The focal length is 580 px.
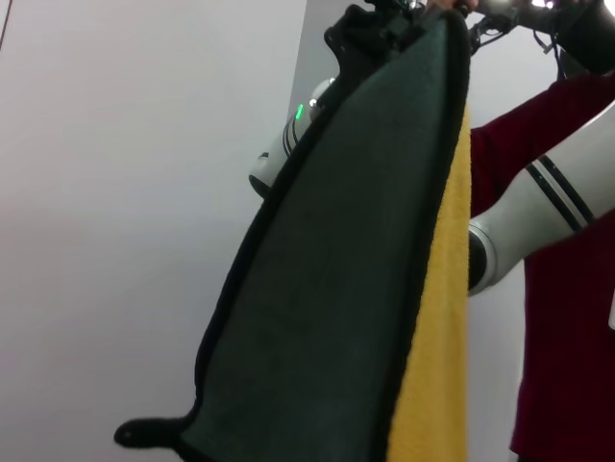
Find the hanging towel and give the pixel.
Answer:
(437,337)

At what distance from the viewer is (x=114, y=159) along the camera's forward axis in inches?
29.93

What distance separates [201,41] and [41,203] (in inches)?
11.63

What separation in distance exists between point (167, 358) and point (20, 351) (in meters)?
0.176

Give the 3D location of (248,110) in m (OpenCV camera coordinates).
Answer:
(-0.072, -0.169, 0.801)

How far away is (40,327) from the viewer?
0.732 m

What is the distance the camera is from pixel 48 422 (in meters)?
0.727

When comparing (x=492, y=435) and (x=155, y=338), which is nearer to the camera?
(x=155, y=338)

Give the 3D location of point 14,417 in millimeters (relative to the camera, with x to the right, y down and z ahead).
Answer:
(-349, 224, 721)

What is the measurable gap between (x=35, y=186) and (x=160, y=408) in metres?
0.322

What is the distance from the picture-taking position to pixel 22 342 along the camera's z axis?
72.8cm

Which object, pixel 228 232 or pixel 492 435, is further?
pixel 492 435

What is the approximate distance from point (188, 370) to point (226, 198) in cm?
23.0

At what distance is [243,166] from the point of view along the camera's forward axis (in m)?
0.796

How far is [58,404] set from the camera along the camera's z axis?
731 mm

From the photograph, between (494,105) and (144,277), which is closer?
(144,277)

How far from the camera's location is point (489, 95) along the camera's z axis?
56.87 inches

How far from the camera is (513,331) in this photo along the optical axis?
4.702 feet
